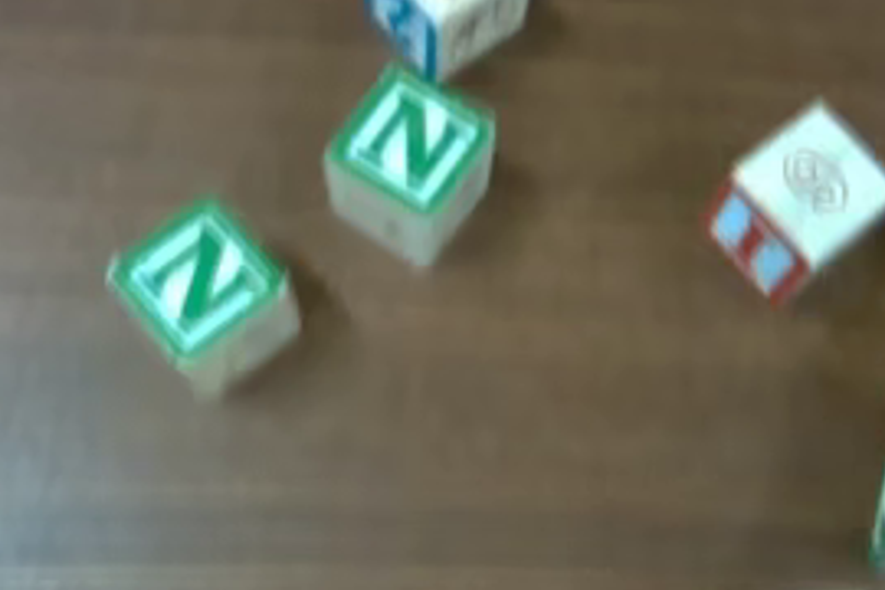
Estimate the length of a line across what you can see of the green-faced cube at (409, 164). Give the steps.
Actual size ≈ 4.0 cm
Edge pixels: (364, 233), (455, 97)
Size in the image = √((455 − 364)² + (233 − 97)²) = 164 px
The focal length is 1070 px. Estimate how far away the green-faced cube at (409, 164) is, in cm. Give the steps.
Depth = focal length × actual size / size in the image = 1070 × 4.0 / 164 = 26.1 cm
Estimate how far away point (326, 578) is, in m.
0.252
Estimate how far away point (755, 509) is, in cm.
26.3
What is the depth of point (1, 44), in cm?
27.5
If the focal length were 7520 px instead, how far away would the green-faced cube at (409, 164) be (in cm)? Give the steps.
Depth = focal length × actual size / size in the image = 7520 × 4.0 / 164 = 183.4 cm
